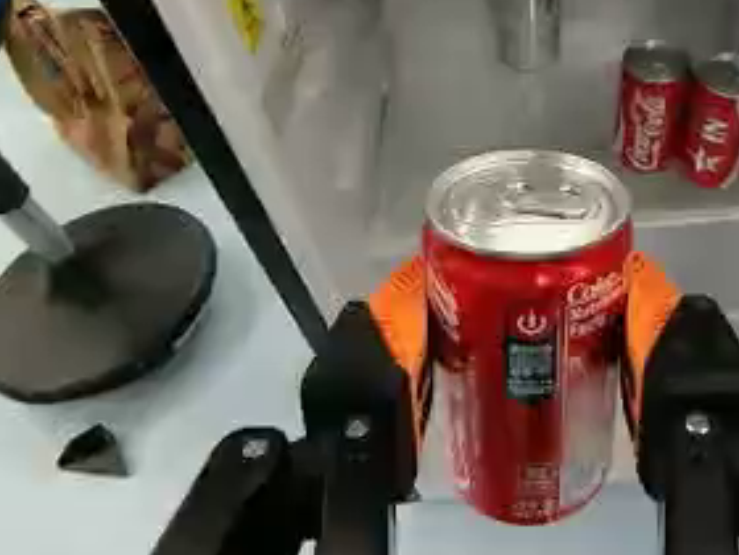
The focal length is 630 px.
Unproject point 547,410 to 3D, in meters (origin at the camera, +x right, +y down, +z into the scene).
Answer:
(0.044, 0.033, 0.157)

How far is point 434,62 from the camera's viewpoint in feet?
2.190

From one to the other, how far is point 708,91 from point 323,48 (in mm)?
275

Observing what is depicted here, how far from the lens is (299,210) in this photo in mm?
375

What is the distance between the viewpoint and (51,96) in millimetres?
1216

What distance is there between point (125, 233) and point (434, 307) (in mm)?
941

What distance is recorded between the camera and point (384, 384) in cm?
13.6

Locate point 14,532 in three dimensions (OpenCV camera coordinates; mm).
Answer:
(-395, 284, 899)

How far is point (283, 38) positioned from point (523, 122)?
347 millimetres

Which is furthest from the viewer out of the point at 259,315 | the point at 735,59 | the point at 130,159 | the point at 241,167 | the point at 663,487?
the point at 130,159

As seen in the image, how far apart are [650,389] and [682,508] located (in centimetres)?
2.7

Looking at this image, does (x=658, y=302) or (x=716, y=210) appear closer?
(x=658, y=302)

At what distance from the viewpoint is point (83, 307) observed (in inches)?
37.92

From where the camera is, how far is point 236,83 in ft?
0.984

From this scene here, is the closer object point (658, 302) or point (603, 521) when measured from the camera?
point (658, 302)

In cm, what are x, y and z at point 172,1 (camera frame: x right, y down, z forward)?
(-7.7, -11.0, 26.0)

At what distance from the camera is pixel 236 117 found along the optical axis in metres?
0.311

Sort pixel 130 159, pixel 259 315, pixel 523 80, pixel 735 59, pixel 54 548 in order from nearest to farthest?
1. pixel 735 59
2. pixel 523 80
3. pixel 54 548
4. pixel 259 315
5. pixel 130 159

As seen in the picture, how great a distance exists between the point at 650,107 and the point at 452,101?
257 millimetres

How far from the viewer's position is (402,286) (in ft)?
0.577

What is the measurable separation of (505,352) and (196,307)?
2.759 feet

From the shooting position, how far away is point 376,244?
0.514 meters

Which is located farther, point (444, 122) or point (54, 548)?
point (54, 548)
